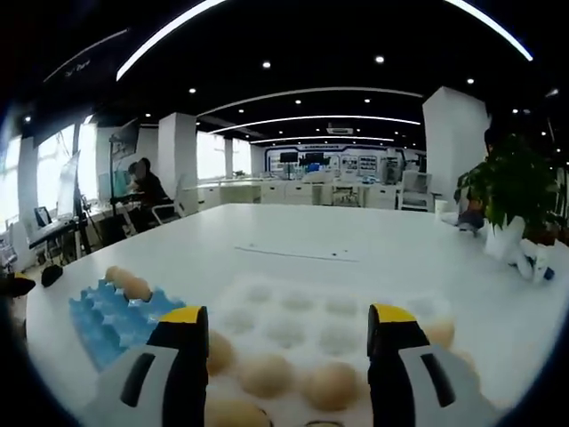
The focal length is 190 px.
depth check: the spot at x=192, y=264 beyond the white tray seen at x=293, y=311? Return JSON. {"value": true}
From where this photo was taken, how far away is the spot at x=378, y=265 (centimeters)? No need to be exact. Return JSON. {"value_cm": 35}
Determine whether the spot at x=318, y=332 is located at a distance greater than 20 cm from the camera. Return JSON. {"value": false}
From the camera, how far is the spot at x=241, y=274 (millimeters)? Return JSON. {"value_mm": 337}
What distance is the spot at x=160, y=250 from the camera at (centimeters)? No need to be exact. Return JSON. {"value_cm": 43}
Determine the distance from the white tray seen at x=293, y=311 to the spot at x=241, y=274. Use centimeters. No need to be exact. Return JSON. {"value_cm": 17}
